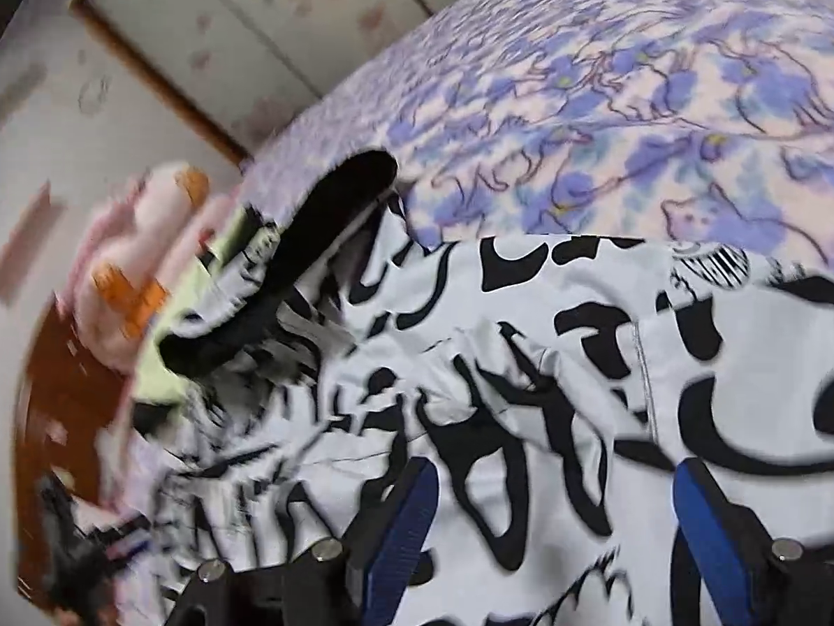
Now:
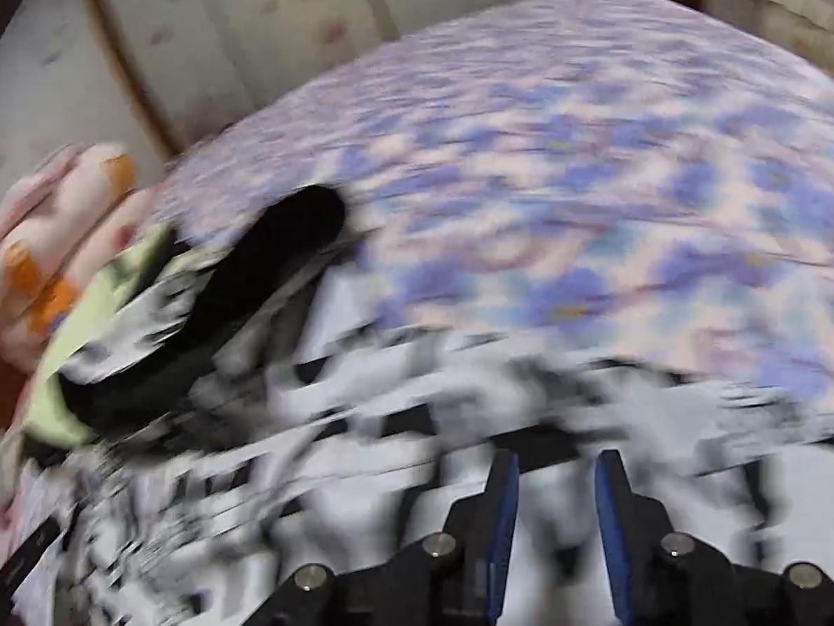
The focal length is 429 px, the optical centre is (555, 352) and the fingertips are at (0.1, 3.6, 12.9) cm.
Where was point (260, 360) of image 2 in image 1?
[327, 290]
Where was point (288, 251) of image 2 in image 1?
[349, 205]
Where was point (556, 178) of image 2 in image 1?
[562, 108]
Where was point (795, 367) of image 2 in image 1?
[749, 224]
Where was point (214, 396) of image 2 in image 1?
[294, 320]
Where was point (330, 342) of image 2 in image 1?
[387, 262]
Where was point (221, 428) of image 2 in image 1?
[303, 347]
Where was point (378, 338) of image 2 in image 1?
[420, 252]
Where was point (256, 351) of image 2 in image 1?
[320, 285]
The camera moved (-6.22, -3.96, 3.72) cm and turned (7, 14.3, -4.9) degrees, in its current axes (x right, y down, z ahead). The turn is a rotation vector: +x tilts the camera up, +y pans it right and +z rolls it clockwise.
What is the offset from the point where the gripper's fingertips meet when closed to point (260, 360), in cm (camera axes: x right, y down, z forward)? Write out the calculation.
In image 1: (327, 290)
Lens distortion: too large to triangulate
Depth by eye: about 21.5 cm
Right of the camera: about -17.9 cm
Down from the camera: about 0.5 cm
From the fingertips = (right, down, depth) - fingertips = (-17.9, 0.5, 21.5) - (0.1, 3.6, 12.9) = (-18.0, -3.1, 8.6) cm
Is that point where the fingertips would close? no
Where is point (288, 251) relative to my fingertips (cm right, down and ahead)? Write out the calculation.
In image 1: (349, 205)
Lens distortion: too large to triangulate
Depth by eye: about 25.4 cm
Right of the camera: about -18.8 cm
Down from the camera: about -7.1 cm
From the fingertips = (right, down, depth) - fingertips = (-18.8, -7.1, 25.4) - (0.1, 3.6, 12.9) = (-18.9, -10.7, 12.5) cm
Is that point where the fingertips would close? no
